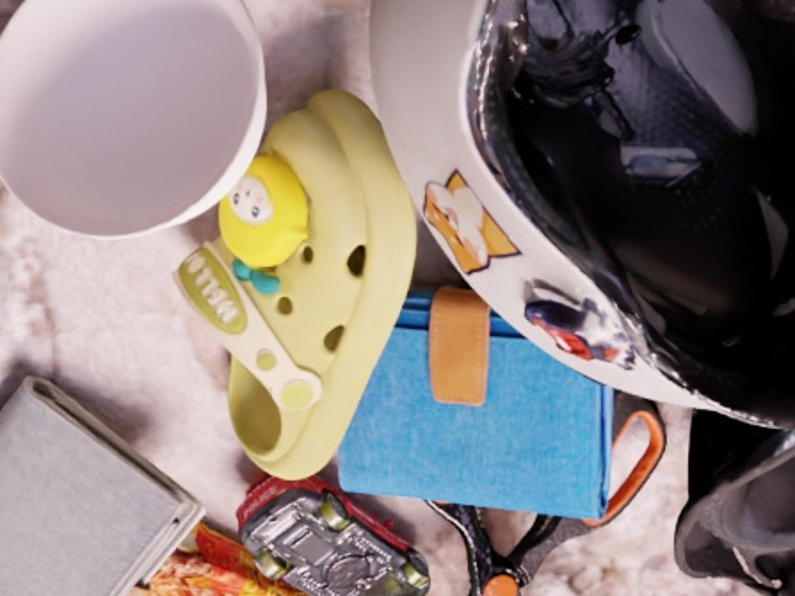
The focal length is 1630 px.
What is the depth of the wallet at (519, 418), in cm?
75.8
